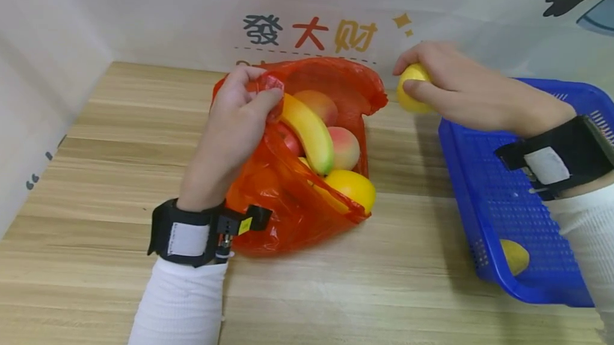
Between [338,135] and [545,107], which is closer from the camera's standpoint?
[545,107]

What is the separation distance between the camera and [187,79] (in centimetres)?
57.1

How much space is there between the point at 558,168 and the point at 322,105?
0.990 feet

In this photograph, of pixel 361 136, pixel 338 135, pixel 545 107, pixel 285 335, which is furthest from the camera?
pixel 361 136

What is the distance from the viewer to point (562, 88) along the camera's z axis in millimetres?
468

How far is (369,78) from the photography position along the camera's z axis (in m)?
0.375

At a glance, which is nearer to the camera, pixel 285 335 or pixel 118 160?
pixel 285 335

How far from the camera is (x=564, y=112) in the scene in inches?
9.55

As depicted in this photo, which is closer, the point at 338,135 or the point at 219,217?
the point at 219,217

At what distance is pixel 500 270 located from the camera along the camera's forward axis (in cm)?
31.4

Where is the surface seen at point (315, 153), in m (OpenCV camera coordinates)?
(0.011, -0.026, 0.388)

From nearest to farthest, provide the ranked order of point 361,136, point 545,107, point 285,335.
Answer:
1. point 545,107
2. point 285,335
3. point 361,136

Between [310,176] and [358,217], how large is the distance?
92 millimetres

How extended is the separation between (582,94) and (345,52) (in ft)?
1.237

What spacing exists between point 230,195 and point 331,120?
206mm

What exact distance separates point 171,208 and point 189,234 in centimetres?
2.9

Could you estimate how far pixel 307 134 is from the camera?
0.398m

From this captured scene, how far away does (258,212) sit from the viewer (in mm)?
327

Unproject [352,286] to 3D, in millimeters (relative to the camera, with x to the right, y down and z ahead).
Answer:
(59, 162, 401)

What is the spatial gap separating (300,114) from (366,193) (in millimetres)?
145

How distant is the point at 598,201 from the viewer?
0.745 feet

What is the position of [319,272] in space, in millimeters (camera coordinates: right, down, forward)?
(16, 145, 407)

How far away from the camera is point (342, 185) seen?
0.397 m
